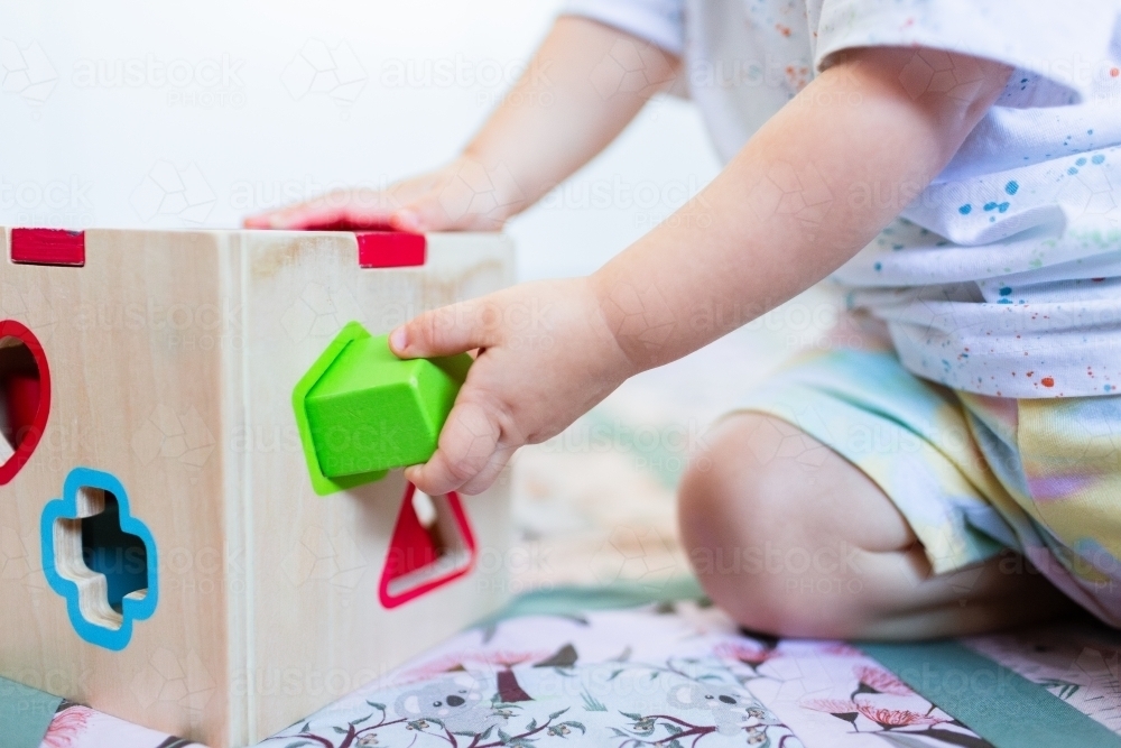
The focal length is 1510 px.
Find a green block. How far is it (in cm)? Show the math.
Position in the image: (371, 409)
Edge pixels: (304, 450), (468, 356)
Apparent size = √((468 − 304)² + (450 − 356)²) = 189 px
Actual size ≈ 5.0 cm
Distance from the camera = focal length × actual size / apparent size = 1510 × 5.0 / 189 = 39.9 cm
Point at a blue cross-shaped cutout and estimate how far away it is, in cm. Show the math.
Position in the image: (95, 564)
Edge pixels: (77, 468), (120, 647)
Apparent size = √((120 − 77)² + (647 − 468)²) = 184 px
Actual size ≈ 5.0 cm
Distance from the camera = focal length × actual size / apparent size = 1510 × 5.0 / 184 = 41.0 cm
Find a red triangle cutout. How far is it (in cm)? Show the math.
Position in the image: (424, 551)
Edge pixels: (385, 606), (459, 497)
Apparent size = √((459 − 385)² + (606 − 497)²) = 132 px
Actual size ≈ 4.0 cm
Distance from the camera = focal length × actual size / apparent size = 1510 × 4.0 / 132 = 45.8 cm
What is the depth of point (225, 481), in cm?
37.9
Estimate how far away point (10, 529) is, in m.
0.417
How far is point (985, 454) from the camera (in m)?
0.468
